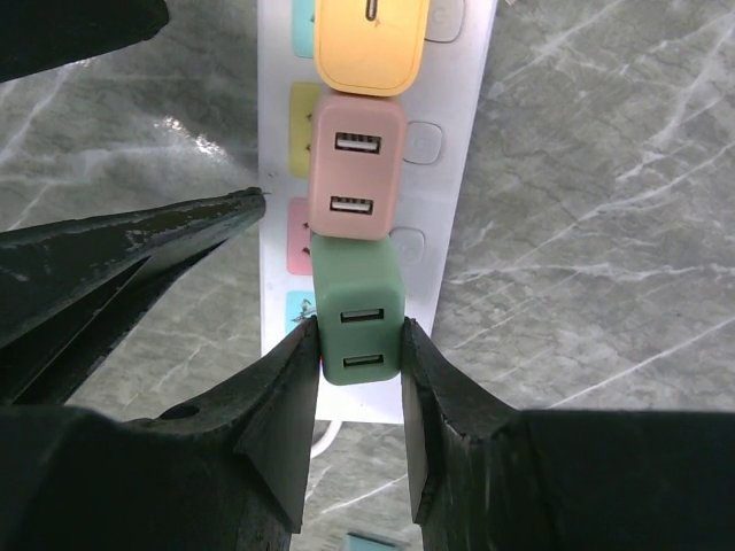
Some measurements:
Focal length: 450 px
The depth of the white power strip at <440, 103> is 16.0 centimetres.
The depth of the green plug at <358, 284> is 12.6 centimetres.
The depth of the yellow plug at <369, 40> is 11.2 centimetres.
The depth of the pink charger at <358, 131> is 12.0 centimetres.
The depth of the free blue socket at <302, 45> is 14.9 centimetres.
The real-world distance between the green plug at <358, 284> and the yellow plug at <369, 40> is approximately 6.3 centimetres.
